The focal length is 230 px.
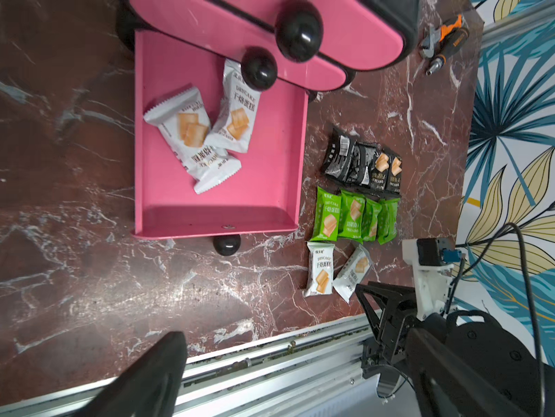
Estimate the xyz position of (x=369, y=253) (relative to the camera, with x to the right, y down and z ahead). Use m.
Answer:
(0.168, 0.077, 0.413)

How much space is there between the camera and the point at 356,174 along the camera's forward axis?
0.360 meters

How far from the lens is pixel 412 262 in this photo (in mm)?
284

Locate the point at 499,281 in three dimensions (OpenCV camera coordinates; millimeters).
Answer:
(595, 182, 577)

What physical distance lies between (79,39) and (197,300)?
259 mm

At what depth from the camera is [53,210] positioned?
21.6cm

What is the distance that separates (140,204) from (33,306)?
12.1 centimetres

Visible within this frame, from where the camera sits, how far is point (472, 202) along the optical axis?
0.641m

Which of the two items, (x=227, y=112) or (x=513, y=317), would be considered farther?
(x=513, y=317)

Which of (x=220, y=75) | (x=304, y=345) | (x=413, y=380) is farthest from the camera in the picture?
(x=304, y=345)

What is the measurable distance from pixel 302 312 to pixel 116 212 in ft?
0.907

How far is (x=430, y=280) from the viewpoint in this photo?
26.8 centimetres

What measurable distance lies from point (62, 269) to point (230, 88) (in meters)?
0.219

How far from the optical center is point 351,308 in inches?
16.58

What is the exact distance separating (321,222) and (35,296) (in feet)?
1.001

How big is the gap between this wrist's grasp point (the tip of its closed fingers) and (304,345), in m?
0.337

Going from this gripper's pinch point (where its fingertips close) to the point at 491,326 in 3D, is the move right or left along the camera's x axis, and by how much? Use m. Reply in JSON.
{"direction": "right", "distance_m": 0.172}

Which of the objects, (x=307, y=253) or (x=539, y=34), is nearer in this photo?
(x=307, y=253)

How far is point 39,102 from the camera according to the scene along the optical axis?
0.206 meters

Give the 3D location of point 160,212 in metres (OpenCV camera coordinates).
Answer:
(-0.119, 0.004, 0.249)

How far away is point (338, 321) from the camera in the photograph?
0.409 m

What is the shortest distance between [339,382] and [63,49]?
54.4 cm

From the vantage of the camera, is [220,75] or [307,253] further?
[307,253]

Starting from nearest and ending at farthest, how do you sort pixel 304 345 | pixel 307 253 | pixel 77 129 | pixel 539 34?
pixel 77 129 < pixel 307 253 < pixel 304 345 < pixel 539 34

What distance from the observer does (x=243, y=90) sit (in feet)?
0.832

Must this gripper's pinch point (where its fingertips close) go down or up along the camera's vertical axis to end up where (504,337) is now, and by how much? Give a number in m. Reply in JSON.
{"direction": "down", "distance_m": 0.047}

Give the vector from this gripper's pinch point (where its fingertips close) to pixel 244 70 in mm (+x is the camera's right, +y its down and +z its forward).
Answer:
(-34, -154, 96)
